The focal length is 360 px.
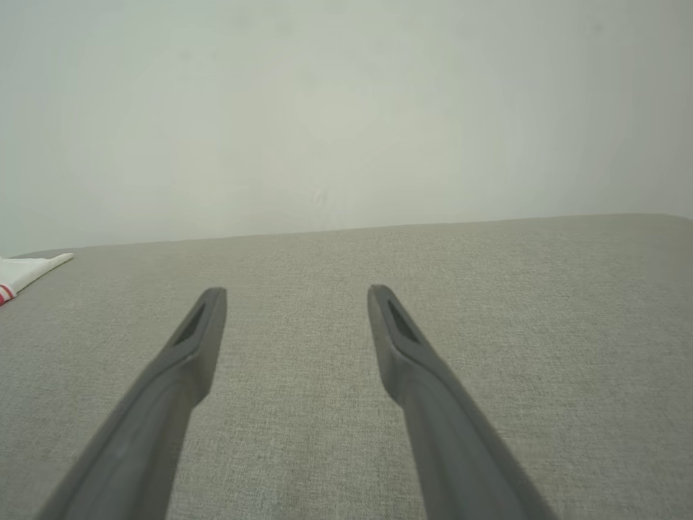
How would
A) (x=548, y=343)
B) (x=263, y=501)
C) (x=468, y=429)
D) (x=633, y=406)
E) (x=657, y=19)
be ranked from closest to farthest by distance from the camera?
(x=468, y=429), (x=263, y=501), (x=633, y=406), (x=548, y=343), (x=657, y=19)

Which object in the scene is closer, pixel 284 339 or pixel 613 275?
pixel 284 339

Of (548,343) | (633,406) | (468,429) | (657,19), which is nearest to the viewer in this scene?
(468,429)

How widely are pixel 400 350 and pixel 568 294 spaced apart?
26.9cm

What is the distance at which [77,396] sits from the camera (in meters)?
0.234

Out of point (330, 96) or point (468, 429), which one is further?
point (330, 96)

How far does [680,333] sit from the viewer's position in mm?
250

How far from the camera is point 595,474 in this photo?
0.172 m

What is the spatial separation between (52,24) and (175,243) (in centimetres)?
45.3

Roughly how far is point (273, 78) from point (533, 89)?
382mm

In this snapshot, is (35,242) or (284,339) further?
(35,242)

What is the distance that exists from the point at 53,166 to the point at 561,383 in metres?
0.884

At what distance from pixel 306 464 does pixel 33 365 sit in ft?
0.854

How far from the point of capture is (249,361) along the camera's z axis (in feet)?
0.825

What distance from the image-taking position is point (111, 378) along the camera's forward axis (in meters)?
0.247

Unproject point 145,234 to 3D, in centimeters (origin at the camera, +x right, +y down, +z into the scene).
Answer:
(-41.8, -5.5, 69.9)

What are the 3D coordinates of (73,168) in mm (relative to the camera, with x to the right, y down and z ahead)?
(-543, -185, 656)

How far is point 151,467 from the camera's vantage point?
0.056m

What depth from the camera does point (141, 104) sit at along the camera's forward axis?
0.595 m

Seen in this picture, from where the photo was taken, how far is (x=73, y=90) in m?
0.595

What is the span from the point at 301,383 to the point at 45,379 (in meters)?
0.214

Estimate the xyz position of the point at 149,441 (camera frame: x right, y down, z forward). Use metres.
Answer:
(-0.036, 0.033, 0.058)

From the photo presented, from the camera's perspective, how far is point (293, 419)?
20.8 cm
